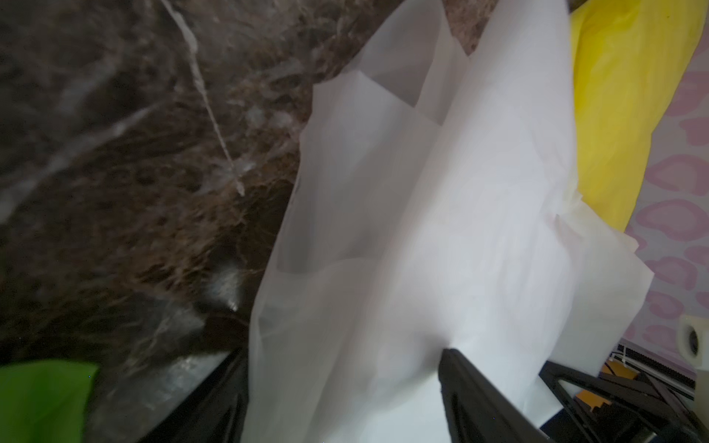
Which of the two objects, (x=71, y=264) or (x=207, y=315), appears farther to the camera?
(x=207, y=315)

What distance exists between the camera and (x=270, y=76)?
0.076 metres

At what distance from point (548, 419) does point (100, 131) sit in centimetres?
38.7

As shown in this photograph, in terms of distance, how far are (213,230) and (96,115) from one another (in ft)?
0.122

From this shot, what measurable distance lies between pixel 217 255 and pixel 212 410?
0.134 feet

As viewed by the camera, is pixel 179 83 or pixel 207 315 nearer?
pixel 179 83

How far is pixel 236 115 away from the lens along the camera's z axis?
7.4 cm

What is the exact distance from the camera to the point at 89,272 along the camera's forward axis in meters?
0.066

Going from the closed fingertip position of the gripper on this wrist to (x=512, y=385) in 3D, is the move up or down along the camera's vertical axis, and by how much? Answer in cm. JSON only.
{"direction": "down", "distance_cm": 3.9}

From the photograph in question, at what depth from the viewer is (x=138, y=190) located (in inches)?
2.62

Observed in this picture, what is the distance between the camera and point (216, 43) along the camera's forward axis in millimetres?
67

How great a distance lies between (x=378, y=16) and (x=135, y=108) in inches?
3.16

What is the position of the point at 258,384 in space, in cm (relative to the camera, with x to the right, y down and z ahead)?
(-3.4, 5.8, 9.4)

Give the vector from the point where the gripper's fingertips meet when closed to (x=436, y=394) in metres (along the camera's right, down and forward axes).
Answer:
(0.038, 0.018, 0.009)

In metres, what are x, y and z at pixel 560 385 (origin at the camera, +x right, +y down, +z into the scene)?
(0.201, 0.145, 0.233)

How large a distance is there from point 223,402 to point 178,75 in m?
0.085

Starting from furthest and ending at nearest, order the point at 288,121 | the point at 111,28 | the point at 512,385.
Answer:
the point at 512,385, the point at 288,121, the point at 111,28

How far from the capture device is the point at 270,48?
73 mm

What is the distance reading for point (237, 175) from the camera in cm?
7.8

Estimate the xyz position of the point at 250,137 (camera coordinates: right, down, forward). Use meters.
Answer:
(-0.030, -0.024, 0.077)

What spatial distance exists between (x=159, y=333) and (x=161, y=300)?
1.1 cm

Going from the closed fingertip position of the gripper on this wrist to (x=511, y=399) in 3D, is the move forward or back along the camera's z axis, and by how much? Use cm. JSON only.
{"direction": "forward", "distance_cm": 5.6}

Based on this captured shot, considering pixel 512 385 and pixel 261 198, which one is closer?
pixel 261 198

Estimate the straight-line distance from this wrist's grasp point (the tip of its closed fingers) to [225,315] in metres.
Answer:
0.048

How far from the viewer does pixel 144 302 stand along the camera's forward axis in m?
0.075

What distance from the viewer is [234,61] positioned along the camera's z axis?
0.229 ft

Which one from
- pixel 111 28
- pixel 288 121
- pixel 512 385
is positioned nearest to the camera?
pixel 111 28
